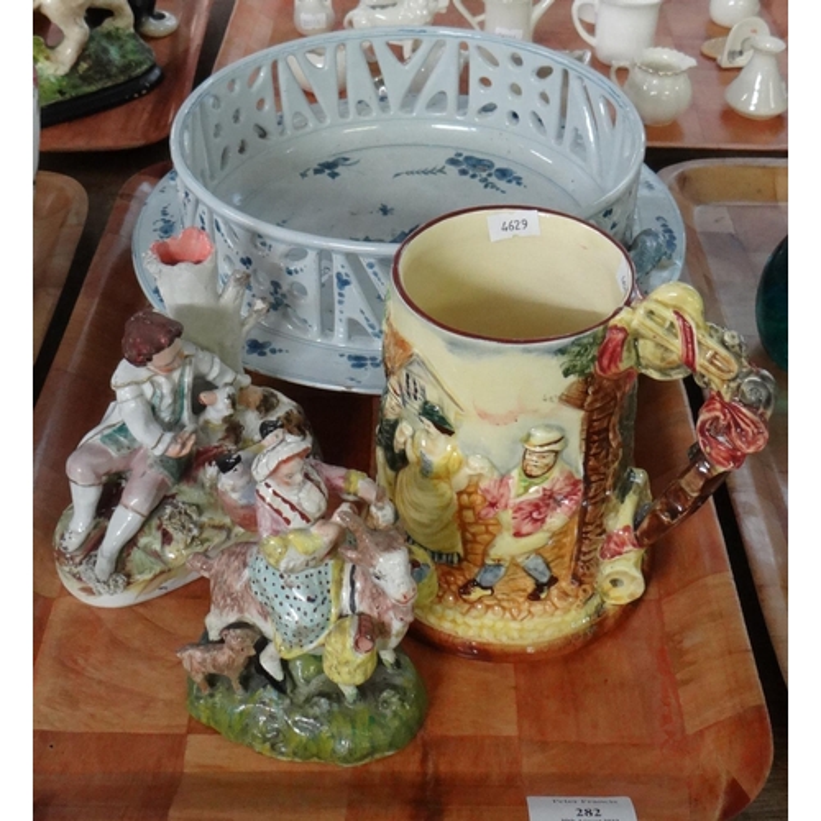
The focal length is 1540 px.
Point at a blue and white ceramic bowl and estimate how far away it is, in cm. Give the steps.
Location: (388, 160)
Edges: (181, 202), (634, 110)
Size in the image = sqrt((634 - 181)^2 + (202 - 110)^2) = 462 px
Real size ≈ 23.0 cm
Distance from the camera = focal length * real size / size in the image = 1540 * 23.0 / 462 = 76.7 cm
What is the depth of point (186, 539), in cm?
59.7
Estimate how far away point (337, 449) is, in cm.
67.6
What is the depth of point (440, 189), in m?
0.763
